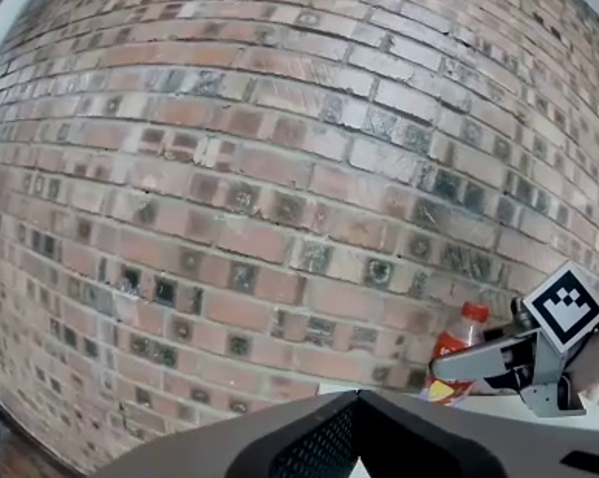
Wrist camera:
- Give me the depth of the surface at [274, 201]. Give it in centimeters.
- The camera is 38.0cm from the surface at [274, 201].
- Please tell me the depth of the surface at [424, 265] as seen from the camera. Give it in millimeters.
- It's 358mm away.
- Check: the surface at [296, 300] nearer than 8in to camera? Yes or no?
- no
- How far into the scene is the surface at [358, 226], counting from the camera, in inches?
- Close to 14.5in.
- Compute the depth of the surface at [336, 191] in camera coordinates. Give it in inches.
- 14.6in or so.
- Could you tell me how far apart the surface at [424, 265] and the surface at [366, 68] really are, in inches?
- About 14.5in apart.
